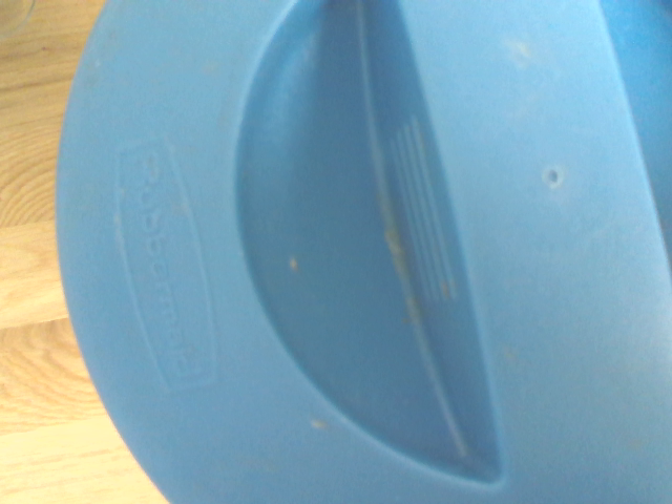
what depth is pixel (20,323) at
Its depth is about 32.3 cm.
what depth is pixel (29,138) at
Its depth is about 34.0 cm.
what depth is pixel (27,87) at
Its depth is about 34.5 cm.
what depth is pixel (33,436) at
Its depth is about 31.5 cm.
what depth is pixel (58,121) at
Its depth is about 34.3 cm.
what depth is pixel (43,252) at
Its depth is about 33.0 cm.
